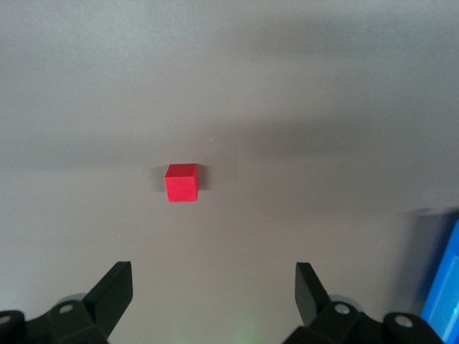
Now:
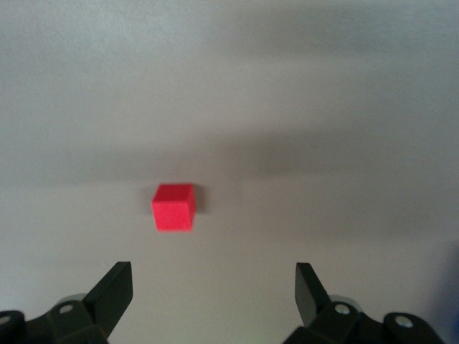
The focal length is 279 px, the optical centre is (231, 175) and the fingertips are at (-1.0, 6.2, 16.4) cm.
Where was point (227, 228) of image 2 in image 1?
[227, 202]
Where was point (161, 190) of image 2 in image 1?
[169, 169]
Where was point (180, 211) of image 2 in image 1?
[188, 185]
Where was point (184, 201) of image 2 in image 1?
[191, 176]
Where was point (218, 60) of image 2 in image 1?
[220, 62]
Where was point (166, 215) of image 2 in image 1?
[175, 188]
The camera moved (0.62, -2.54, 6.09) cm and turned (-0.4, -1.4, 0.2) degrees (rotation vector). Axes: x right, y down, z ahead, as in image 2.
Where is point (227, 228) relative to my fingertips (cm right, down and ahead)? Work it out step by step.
Same point in image 1: (227, 202)
Lens distortion: small
With the camera's turn undone = (227, 202) rotated by (0.4, 1.4, -0.2) degrees = (234, 200)
Shift in y = 200 - 228 = -28 px
Pixels from centre = 200 - 175 = 25 px
Depth = (focal length × move down - pixels from centre × move ahead) / shift = (279 × (-2.54) - 25 × 6.09) / (-28) = (-708.66 - 152.25) / (-28) = -860.91 / (-28) = 30.7 cm
Right of the camera = (x - centre x) × depth / focal length = (227 - 231) × 30.7 / 279 = -0.4 cm
Down from the camera = (y - centre y) × depth / focal length = (228 - 175) × 30.7 / 279 = 5.8 cm
From the fingertips = (right, down, depth) - fingertips = (-0.4, 5.8, 30.7) - (-1.0, 6.2, 16.4) = (0.6, -0.4, 14.3) cm
Is that point where the fingertips would close? no
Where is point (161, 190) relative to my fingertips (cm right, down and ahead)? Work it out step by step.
Same point in image 1: (169, 169)
Lens distortion: small
With the camera's turn undone = (169, 169) rotated by (0.4, 1.4, -0.2) degrees = (176, 167)
Shift in y = 167 - 190 = -23 px
Pixels from centre = 167 - 175 = -8 px
Depth = (focal length × move down - pixels from centre × move ahead) / shift = (279 × (-2.54) - (-8) × 6.09) / (-23) = (-708.66 - (-48.72)) / (-23) = -659.94 / (-23) = 28.7 cm
Right of the camera = (x - centre x) × depth / focal length = (161 - 231) × 28.7 / 279 = -7.2 cm
Down from the camera = (y - centre y) × depth / focal length = (190 - 175) × 28.7 / 279 = 1.5 cm
From the fingertips = (right, down, depth) - fingertips = (-7.2, 1.5, 28.7) - (-1.0, 6.2, 16.4) = (-6.2, -4.7, 12.3) cm
Is that point where the fingertips would close? no
